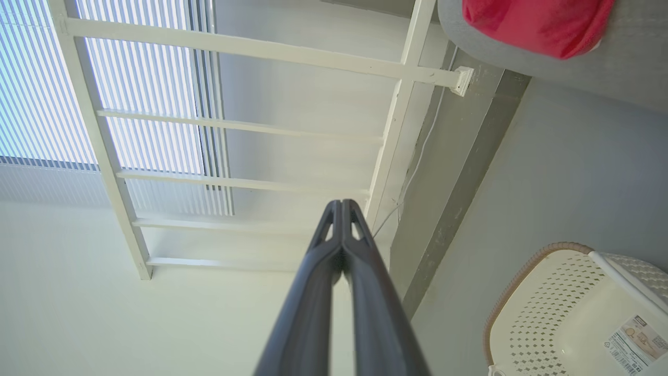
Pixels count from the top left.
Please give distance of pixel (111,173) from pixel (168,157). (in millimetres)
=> about 187 mm
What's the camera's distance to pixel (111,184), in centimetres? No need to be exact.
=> about 80 cm
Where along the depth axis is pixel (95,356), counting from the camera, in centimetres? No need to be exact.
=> about 88 cm
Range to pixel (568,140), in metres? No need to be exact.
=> about 0.47 m
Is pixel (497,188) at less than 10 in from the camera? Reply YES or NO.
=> NO
